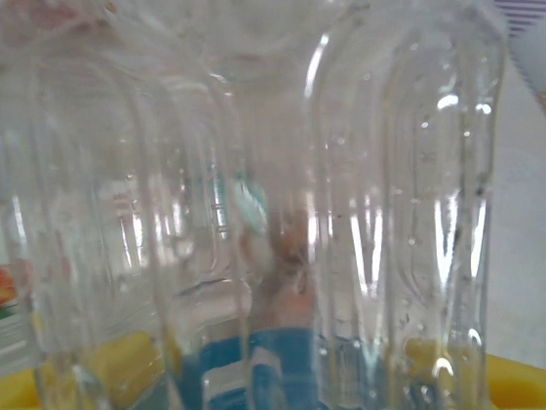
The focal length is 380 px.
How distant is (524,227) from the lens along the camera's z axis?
0.41 meters

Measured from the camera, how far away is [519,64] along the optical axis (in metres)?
0.56

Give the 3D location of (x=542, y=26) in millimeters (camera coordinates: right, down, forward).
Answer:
(372, -246, 522)

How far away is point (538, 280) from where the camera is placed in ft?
1.30

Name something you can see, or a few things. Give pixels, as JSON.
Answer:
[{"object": "clear plastic bottle", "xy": [264, 171]}]

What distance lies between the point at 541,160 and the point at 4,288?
56.4 cm

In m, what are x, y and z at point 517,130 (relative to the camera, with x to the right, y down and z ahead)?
(0.307, -0.094, 0.473)

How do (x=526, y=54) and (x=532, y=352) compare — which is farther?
(x=526, y=54)

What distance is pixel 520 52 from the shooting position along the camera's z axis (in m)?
0.55

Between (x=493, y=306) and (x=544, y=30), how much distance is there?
1.348ft

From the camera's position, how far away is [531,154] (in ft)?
1.54

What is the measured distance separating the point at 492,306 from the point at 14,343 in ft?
1.22

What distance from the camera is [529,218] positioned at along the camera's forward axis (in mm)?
425

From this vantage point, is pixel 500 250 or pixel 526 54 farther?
pixel 526 54

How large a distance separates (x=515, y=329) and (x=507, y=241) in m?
0.09

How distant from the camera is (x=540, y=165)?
18.62 inches

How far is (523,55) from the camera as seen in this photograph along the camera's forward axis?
21.68 inches
